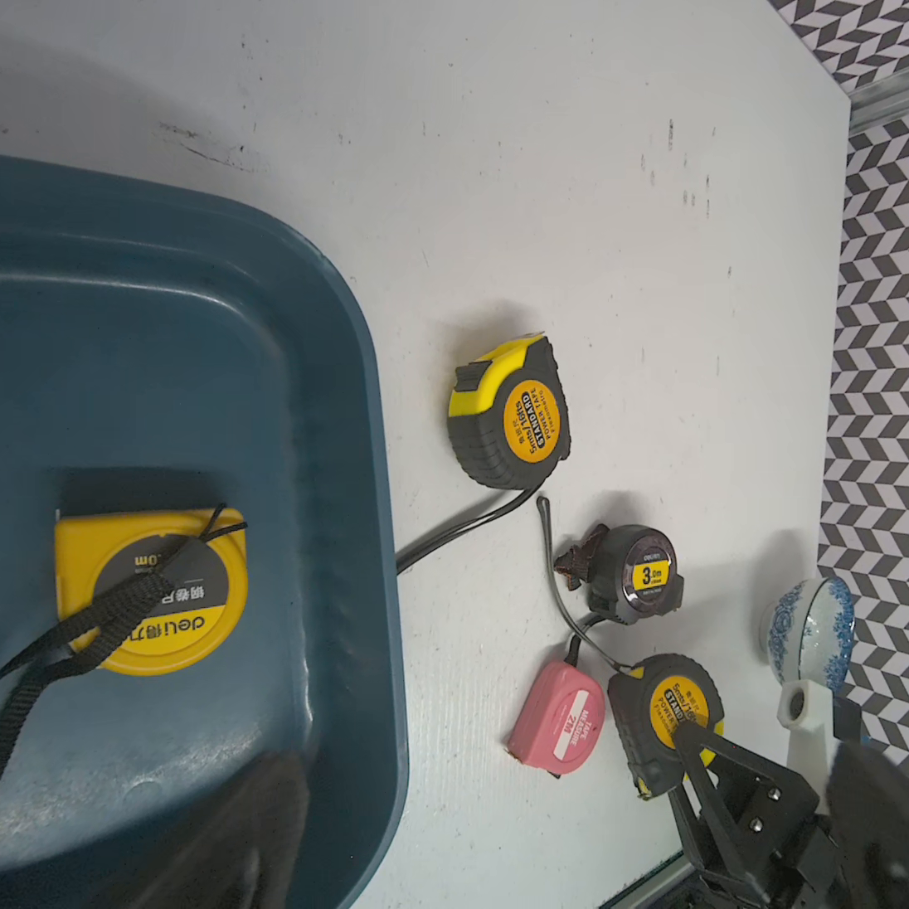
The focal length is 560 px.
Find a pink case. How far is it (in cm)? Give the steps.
Pixel: (561, 716)
Endpoints: (525, 704), (597, 735)
Apparent size = √((597 - 525)² + (735 - 704)²) = 78 px
Physical size ≈ 5.3 cm
Distance from the camera = focal length · physical size / apparent size = 560 · 5.3 / 78 = 38.1 cm
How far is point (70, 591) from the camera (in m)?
0.180
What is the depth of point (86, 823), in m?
0.208
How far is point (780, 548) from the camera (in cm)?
62.6
